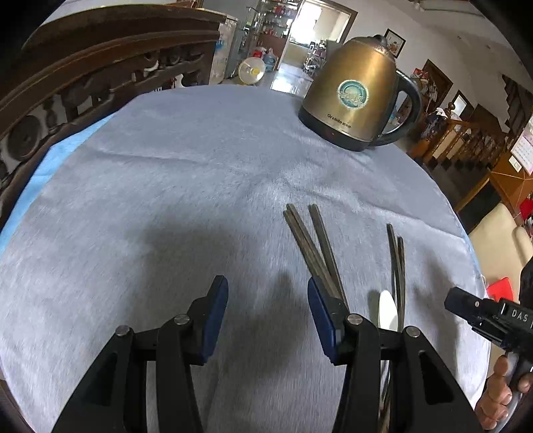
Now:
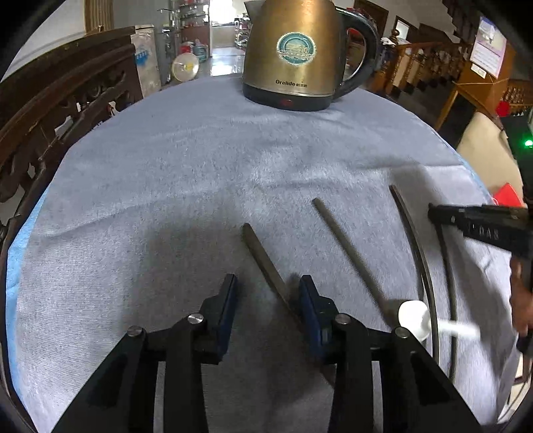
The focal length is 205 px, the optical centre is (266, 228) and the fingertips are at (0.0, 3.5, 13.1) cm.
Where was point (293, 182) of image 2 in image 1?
[314, 192]
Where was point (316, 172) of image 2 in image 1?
[333, 191]
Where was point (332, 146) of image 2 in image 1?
[353, 179]
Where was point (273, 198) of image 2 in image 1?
[295, 196]
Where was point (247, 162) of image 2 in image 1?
[286, 164]
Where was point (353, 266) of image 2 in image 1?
[334, 266]
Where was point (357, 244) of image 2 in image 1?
[345, 251]
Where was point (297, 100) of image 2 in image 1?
[339, 136]
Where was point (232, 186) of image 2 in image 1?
[269, 175]
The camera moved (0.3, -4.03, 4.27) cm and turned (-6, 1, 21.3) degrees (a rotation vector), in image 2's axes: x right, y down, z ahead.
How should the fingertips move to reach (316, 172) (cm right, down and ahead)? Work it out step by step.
Same point in image 1: (333, 191)
Lens distortion: small
With the camera's turn undone = (333, 191) rotated by (6, -1, -21.3) degrees = (309, 147)
Parallax in y = 147 - 172 = -25 px
Pixels from centre = 147 - 228 = -81 px
Depth = (focal length · move down - pixels from centre · move ahead) / parallax = (205 · (-4.03) - (-81) · 4.27) / (-25) = (-826.15 - (-345.87)) / (-25) = -480.28 / (-25) = 19.2 cm
Right of the camera ≈ 4.9 cm
Down from the camera ≈ -5.6 cm
From the fingertips = (right, down, depth) - fingertips = (4.9, -5.6, 19.2) - (0.0, 3.5, 13.1) = (4.9, -9.1, 6.1) cm
Between the fingers? no
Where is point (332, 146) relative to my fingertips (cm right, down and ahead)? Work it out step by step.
Same point in image 1: (353, 179)
Lens distortion: small
With the camera's turn undone = (353, 179) rotated by (6, -1, -21.3) degrees = (324, 128)
Parallax in y = 128 - 146 = -18 px
Pixels from centre = 128 - 228 = -100 px
Depth = (focal length · move down - pixels from centre · move ahead) / parallax = (205 · (-4.03) - (-100) · 4.27) / (-18) = (-826.15 - (-427)) / (-18) = -399.15 / (-18) = 22.2 cm
Right of the camera ≈ 8.0 cm
Down from the camera ≈ -9.9 cm
From the fingertips = (right, down, depth) - fingertips = (8.0, -9.9, 22.2) - (0.0, 3.5, 13.1) = (8.0, -13.4, 9.1) cm
Between the fingers? no
